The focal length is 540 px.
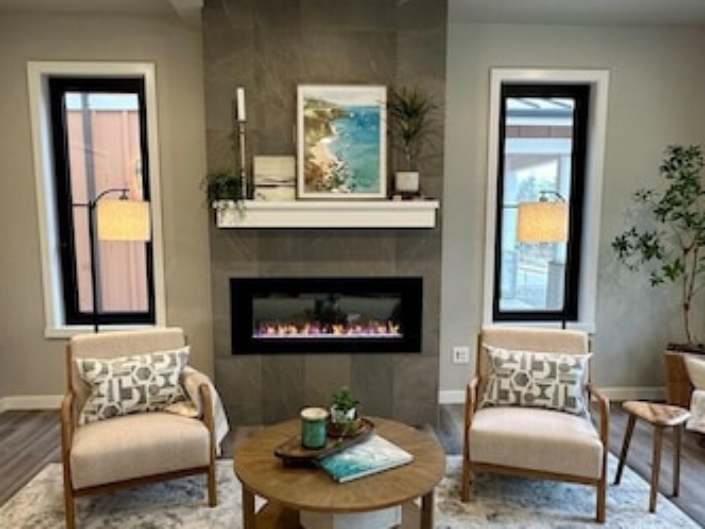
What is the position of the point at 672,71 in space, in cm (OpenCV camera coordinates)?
(232, -139, 403)

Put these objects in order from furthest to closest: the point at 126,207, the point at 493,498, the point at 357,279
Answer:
the point at 357,279 → the point at 126,207 → the point at 493,498

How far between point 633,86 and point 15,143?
4.42 meters

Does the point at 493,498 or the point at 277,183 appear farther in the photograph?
the point at 277,183

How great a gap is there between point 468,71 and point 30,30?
3039mm

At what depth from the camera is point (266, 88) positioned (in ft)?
11.8

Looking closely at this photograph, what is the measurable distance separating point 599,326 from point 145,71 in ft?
12.5

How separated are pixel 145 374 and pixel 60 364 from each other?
1671 millimetres

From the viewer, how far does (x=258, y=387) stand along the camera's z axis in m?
3.69

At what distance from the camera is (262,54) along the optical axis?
356cm

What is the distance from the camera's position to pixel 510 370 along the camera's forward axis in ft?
9.20

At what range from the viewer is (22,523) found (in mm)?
2395

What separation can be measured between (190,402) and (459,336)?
2.15 m

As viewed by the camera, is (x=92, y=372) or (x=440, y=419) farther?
(x=440, y=419)

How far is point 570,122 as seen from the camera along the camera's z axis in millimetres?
4171

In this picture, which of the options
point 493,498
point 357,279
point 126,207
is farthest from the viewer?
point 357,279

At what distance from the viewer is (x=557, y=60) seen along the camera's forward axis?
4000mm

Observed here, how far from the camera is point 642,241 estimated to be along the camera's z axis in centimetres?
379

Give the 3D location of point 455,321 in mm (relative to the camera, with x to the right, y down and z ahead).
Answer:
(784, 447, 4101)

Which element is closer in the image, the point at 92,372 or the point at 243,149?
the point at 92,372

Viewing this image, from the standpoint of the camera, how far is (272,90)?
3591mm

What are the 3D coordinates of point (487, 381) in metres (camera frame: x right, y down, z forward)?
(0.72, 0.63, 2.86)

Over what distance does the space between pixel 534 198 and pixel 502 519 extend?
250 cm
